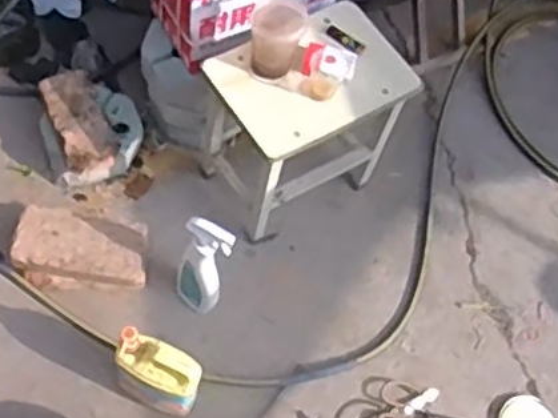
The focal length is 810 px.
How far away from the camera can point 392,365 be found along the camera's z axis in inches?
61.07

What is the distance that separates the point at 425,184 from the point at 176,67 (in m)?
0.590

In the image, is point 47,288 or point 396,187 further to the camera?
point 396,187

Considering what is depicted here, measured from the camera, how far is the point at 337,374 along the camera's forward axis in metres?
1.518

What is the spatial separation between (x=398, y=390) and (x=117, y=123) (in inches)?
30.56

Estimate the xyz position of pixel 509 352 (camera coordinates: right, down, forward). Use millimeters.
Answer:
(451, 282, 1604)

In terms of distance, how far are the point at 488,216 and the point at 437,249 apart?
0.142m

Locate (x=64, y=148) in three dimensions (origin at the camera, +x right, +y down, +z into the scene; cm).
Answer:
(-41.9, -11.8, 155.7)

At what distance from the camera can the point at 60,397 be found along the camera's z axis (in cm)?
142.0

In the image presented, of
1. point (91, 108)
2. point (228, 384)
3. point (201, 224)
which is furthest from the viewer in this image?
point (91, 108)

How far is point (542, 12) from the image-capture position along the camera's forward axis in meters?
1.990

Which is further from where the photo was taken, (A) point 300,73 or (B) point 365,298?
(B) point 365,298

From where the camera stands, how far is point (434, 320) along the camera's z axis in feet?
5.280

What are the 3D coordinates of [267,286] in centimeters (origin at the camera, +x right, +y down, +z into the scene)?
(-2.5, 15.4, 158.4)

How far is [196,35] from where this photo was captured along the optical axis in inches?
57.73

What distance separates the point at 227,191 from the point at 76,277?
41.1 centimetres

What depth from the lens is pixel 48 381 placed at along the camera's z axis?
1.429 m

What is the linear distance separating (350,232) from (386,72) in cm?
37.8

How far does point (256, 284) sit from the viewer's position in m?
1.583

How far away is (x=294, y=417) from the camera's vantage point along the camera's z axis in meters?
1.474

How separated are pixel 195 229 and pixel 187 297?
0.752 feet

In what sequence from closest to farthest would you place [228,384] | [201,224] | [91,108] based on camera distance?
1. [201,224]
2. [228,384]
3. [91,108]
